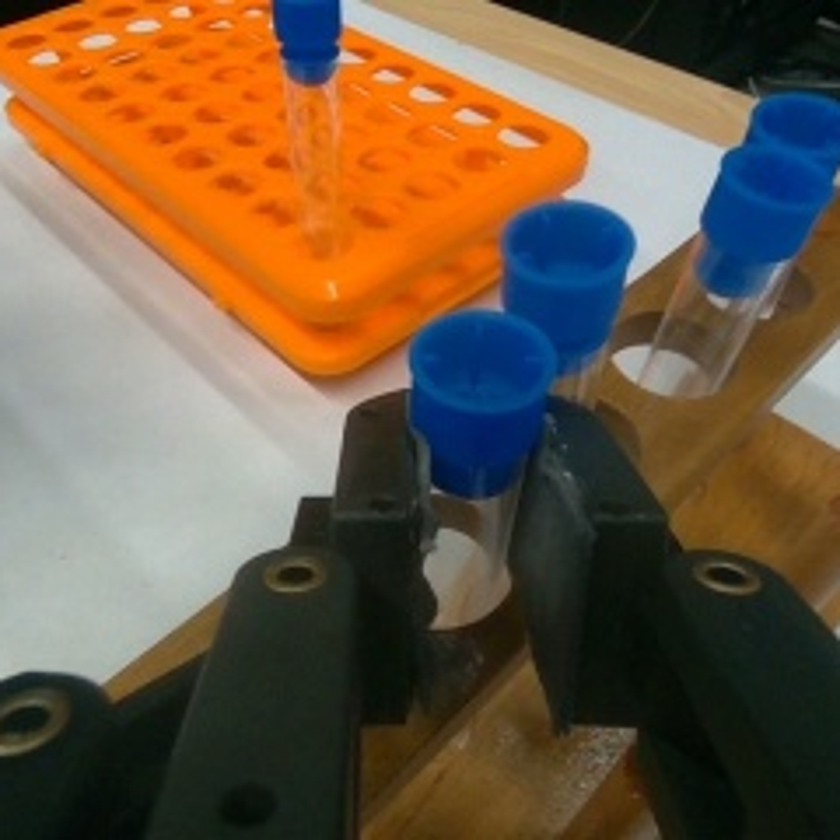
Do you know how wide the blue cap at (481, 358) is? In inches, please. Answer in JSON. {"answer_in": 0.5}
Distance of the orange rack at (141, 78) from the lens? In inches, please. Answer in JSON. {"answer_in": 12.0}
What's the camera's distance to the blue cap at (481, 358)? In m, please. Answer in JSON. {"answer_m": 0.075}
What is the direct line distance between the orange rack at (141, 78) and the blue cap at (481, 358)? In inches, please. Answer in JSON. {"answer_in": 11.3}
